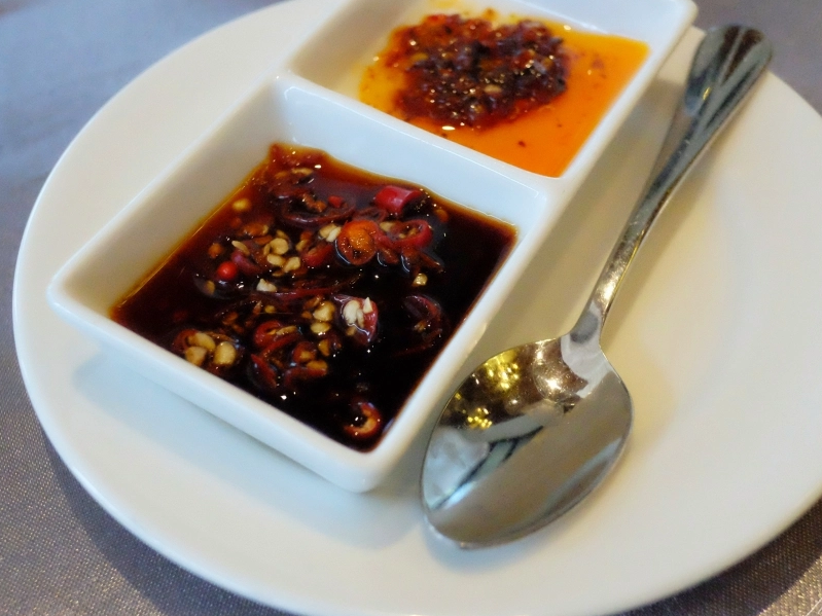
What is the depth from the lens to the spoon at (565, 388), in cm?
15.7
